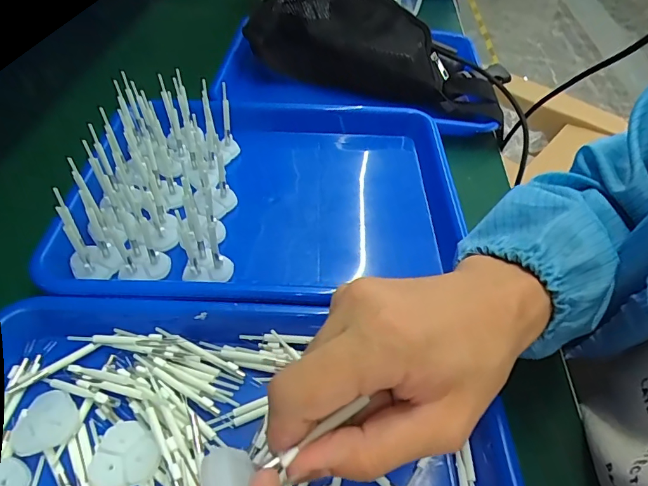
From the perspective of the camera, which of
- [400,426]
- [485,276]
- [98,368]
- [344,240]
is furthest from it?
[344,240]

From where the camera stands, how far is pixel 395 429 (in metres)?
0.169

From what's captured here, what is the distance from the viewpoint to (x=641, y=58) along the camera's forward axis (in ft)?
7.115

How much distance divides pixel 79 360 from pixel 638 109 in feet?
1.366

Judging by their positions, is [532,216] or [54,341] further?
[54,341]

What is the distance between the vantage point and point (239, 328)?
31.1 centimetres

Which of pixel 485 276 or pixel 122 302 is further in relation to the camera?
pixel 122 302

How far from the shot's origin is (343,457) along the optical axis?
0.163 meters

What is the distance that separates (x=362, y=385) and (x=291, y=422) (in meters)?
0.029

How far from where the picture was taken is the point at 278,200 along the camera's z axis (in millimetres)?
413

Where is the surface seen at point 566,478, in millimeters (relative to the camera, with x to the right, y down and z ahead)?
(158, 153, 284)

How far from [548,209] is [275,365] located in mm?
202

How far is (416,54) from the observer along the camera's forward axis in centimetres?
51.3

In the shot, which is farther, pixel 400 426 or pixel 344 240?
pixel 344 240

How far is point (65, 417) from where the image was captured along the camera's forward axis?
0.260 m

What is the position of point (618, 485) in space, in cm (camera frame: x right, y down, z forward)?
(15.8, 13.0, 23.5)

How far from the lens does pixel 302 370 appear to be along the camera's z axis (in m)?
0.166

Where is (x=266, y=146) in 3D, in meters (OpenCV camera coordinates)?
(-0.063, -0.106, 0.480)

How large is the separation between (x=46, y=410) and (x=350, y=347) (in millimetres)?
212

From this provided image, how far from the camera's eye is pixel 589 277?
0.226 meters

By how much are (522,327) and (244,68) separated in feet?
1.579

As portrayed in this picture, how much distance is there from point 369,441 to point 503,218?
18.4 centimetres

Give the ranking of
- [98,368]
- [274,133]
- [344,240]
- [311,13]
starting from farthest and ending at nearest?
[311,13] > [274,133] > [344,240] > [98,368]
